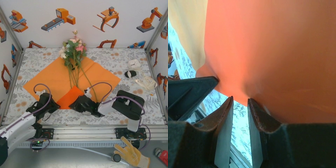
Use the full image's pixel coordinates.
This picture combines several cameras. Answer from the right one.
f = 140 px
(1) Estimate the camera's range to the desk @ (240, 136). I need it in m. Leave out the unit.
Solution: 0.208
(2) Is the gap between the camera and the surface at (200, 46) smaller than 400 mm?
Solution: yep
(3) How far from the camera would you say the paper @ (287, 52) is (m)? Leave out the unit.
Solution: 0.094
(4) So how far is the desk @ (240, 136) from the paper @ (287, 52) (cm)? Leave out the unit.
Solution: 15.8
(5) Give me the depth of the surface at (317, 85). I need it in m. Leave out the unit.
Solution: 0.086
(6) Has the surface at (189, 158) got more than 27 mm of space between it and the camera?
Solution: yep
